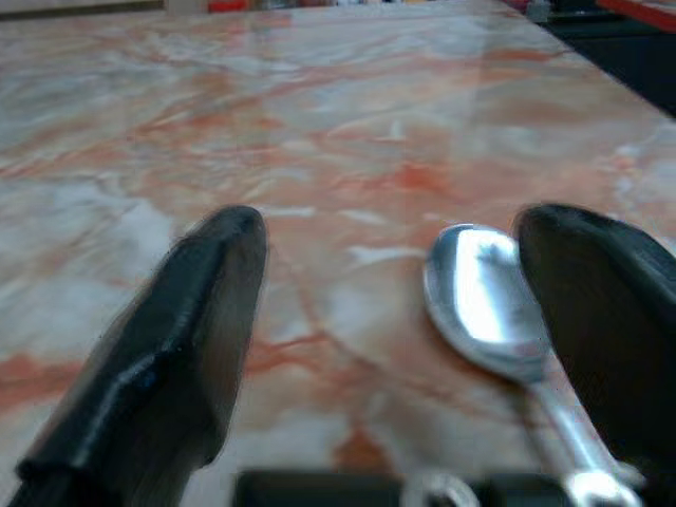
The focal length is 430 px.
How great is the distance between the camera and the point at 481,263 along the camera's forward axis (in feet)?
0.485

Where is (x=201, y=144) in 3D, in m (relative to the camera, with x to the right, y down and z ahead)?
(-0.096, -0.073, 0.298)

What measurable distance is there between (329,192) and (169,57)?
0.399 m

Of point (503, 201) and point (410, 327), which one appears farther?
point (503, 201)

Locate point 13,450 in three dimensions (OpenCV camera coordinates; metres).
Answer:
(-0.090, 0.056, 0.117)

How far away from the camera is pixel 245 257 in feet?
0.265

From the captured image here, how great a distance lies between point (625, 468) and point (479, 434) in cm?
4.6

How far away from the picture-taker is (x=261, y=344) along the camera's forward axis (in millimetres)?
143

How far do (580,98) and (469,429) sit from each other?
298mm

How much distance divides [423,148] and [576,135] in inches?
3.95

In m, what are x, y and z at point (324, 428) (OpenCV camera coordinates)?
(-0.003, 0.050, 0.116)

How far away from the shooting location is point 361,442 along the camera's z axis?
0.112 metres

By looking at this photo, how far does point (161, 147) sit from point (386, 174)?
6.56 inches

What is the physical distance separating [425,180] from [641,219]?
10.3cm

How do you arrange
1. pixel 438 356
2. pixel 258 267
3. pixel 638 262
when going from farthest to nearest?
pixel 438 356, pixel 258 267, pixel 638 262

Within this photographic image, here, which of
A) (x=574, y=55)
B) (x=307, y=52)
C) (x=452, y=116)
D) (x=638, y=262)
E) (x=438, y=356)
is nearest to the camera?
(x=638, y=262)

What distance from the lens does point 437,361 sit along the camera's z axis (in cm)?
13.2

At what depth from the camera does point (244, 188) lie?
241mm

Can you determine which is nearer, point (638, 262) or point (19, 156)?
point (638, 262)

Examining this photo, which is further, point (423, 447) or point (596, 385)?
point (423, 447)

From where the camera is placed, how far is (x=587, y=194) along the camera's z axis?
0.692 ft

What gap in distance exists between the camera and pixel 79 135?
0.330 m

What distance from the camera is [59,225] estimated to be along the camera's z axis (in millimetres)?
219
